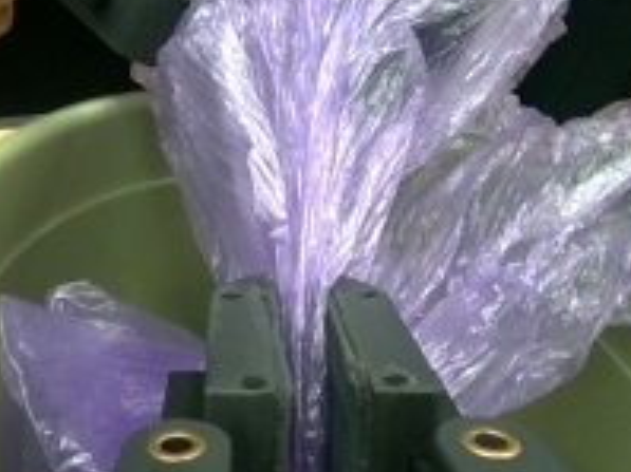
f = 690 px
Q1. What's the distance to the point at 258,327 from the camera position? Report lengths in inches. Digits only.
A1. 3.5

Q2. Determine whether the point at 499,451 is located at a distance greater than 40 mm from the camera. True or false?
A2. True.

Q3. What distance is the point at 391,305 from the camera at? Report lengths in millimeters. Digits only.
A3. 97

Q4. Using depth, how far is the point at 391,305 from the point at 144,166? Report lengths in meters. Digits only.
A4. 0.142

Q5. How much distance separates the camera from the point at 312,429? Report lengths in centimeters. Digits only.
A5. 9.6

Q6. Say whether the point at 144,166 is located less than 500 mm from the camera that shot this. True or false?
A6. True.

